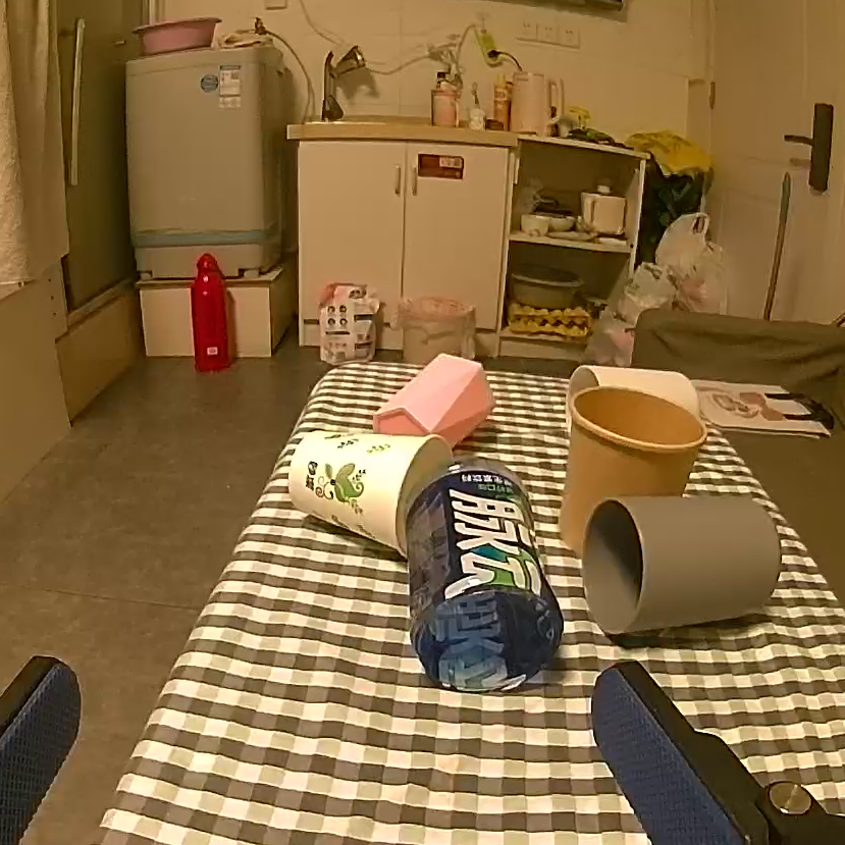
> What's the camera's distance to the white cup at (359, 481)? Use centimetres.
I'd estimate 34.1 centimetres.
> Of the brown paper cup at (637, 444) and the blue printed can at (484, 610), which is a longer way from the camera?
The brown paper cup is further away.
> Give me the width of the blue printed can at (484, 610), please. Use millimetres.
58 millimetres or so.
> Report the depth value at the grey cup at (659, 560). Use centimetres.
I'd estimate 26.5 centimetres.
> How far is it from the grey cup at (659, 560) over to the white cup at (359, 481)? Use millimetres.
About 163 millimetres apart.
